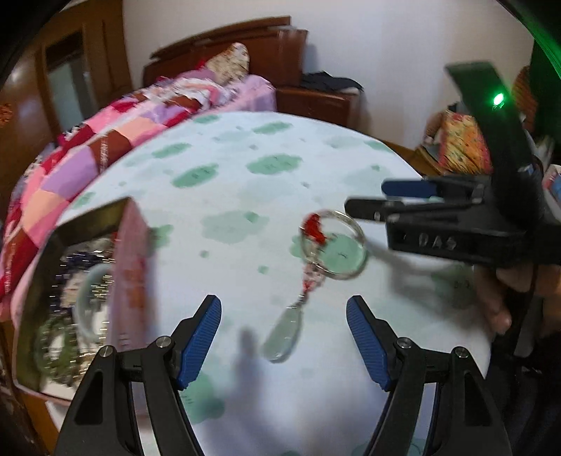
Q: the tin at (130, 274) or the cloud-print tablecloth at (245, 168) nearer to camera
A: tin
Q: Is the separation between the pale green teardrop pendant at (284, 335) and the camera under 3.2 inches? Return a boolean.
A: False
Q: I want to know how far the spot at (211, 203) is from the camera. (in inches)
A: 8.9
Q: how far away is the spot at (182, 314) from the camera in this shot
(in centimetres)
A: 14.5
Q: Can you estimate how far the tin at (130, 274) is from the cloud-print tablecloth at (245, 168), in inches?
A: 7.4
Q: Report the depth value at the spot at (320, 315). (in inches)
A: 5.7
